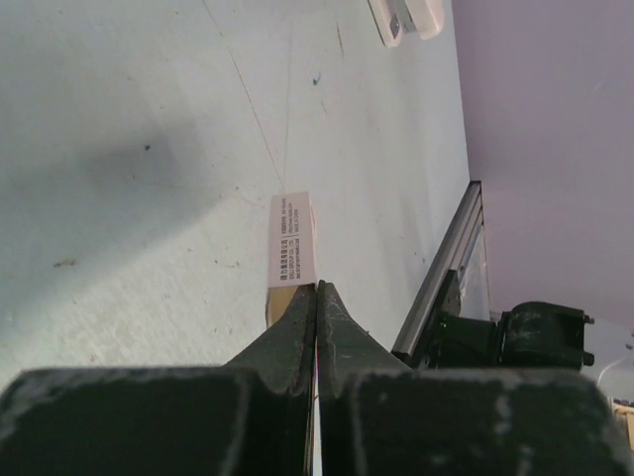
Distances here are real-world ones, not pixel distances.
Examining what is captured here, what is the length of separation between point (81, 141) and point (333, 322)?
0.356 ft

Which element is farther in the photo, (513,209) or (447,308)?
(513,209)

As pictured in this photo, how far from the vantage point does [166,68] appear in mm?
173

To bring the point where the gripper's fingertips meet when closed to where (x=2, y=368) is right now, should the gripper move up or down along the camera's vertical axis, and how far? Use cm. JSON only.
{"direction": "down", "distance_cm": 2.1}

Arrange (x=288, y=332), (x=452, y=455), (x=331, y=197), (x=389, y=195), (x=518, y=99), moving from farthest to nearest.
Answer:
(x=518, y=99), (x=389, y=195), (x=331, y=197), (x=288, y=332), (x=452, y=455)

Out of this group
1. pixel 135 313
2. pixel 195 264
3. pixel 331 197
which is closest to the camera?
pixel 135 313

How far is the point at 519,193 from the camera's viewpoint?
67.7 centimetres

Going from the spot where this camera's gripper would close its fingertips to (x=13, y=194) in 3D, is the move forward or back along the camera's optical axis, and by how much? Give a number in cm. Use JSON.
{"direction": "back", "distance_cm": 2.1}

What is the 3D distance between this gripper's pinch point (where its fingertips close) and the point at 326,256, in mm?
140

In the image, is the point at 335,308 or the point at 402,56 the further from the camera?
the point at 402,56

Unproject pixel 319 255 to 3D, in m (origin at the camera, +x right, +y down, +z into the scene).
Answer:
(0.002, 0.011, 0.281)

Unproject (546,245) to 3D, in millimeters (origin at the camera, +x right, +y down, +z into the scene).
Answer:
(384, 13, 705)

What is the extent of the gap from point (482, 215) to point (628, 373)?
38.4 cm

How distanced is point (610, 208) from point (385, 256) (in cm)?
45.6

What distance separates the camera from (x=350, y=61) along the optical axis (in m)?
0.307

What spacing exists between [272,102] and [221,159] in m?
0.053

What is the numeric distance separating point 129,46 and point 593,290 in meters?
0.786

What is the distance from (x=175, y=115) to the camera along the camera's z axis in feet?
0.583

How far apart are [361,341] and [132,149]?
0.120 metres

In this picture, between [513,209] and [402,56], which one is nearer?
[402,56]

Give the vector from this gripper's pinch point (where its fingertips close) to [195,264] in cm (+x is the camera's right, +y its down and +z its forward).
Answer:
(-5.4, -0.6, 4.2)

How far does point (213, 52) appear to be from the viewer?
0.637 feet

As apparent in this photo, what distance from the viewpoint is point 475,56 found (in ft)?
1.952

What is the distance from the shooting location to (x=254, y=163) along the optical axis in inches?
8.72

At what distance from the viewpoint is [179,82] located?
0.587 feet

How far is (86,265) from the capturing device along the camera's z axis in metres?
0.148

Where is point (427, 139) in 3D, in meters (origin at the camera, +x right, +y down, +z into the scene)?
(0.121, -0.108, 0.467)
